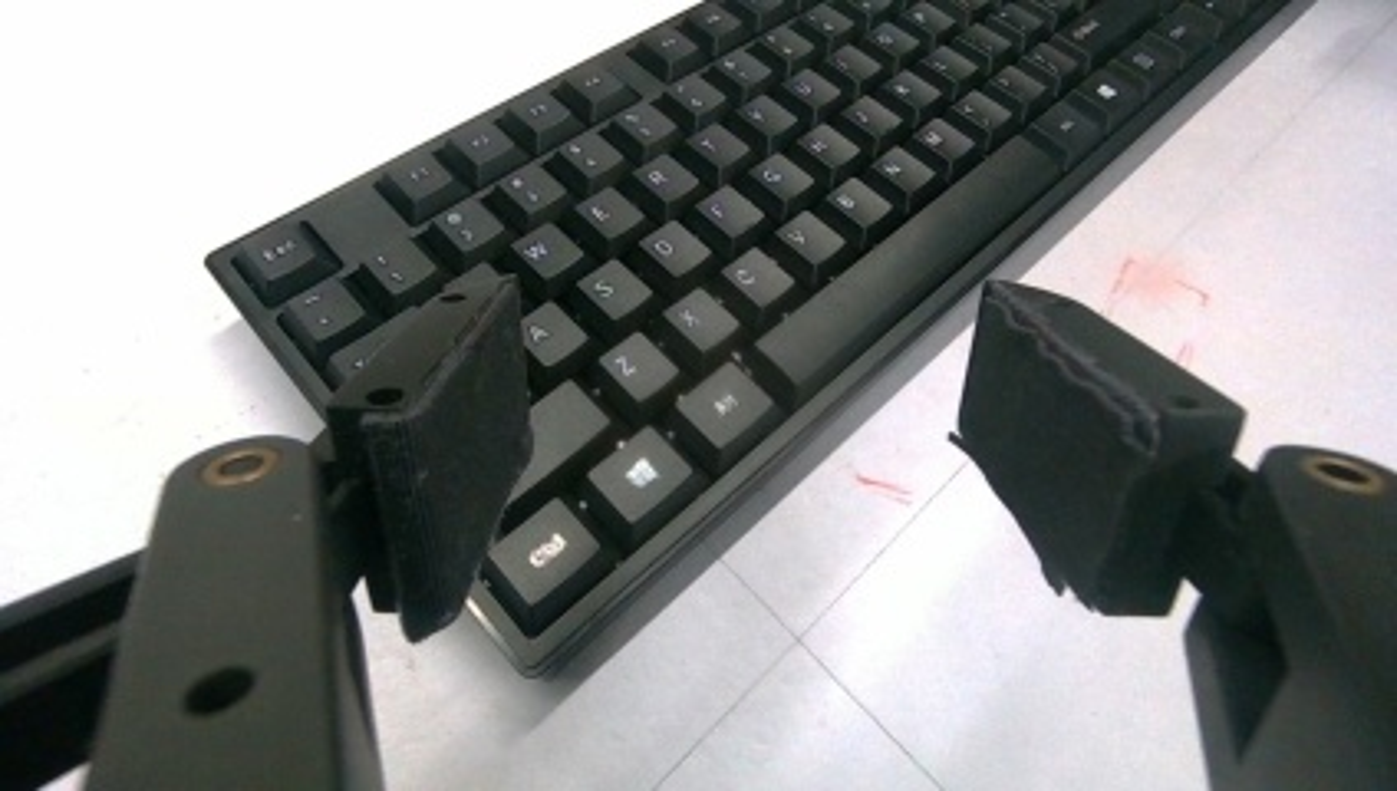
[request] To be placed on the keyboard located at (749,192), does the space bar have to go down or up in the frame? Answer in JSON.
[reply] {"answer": "up"}
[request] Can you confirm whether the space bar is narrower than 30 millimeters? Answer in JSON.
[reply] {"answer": true}
